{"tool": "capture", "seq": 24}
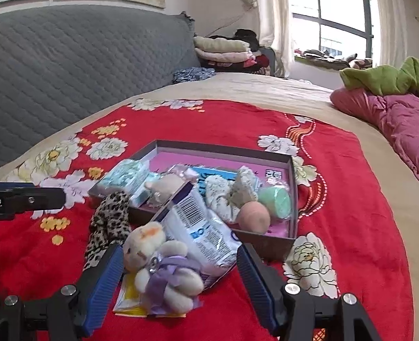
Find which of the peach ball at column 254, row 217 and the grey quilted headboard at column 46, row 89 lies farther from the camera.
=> the grey quilted headboard
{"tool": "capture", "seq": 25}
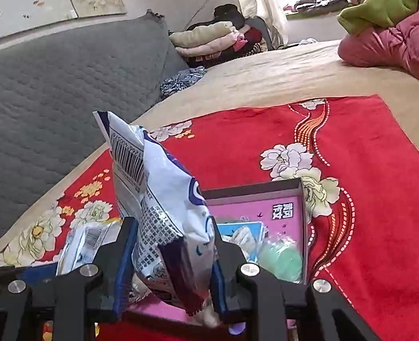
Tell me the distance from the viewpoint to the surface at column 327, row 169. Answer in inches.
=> 14.6 inches
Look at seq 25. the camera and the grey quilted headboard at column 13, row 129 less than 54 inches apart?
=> yes
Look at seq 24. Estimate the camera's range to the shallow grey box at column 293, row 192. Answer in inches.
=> 12.2 inches
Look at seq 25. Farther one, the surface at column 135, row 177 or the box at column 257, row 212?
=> the box at column 257, row 212
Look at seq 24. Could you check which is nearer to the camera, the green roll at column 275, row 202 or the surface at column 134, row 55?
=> the green roll at column 275, row 202
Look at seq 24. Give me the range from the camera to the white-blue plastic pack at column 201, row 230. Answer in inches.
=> 8.6 inches
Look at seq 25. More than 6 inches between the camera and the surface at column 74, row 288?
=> no
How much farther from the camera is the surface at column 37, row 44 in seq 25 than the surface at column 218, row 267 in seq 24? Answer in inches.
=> 21.6 inches
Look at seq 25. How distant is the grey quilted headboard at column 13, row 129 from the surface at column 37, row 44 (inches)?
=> 16.8 inches
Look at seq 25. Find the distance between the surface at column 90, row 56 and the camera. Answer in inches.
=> 38.8 inches
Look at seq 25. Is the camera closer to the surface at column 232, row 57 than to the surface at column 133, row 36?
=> no
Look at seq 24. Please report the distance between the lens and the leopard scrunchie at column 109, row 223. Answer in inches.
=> 9.3 inches
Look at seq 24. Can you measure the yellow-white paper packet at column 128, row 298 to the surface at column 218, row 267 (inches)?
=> 4.0 inches
